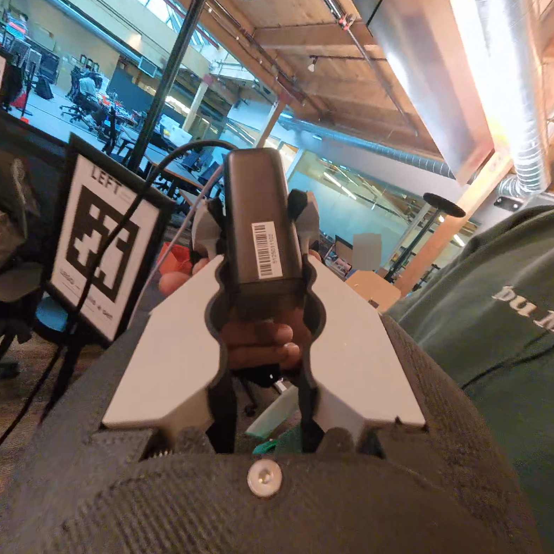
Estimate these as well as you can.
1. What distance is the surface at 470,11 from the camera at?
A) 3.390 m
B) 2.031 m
B
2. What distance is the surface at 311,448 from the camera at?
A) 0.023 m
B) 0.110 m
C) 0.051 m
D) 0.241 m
D
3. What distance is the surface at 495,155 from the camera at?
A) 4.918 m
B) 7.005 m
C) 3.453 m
C
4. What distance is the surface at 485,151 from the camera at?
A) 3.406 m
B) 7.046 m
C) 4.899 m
A
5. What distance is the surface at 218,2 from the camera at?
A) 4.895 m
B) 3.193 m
A
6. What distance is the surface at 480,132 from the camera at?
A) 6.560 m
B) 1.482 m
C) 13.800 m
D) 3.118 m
D
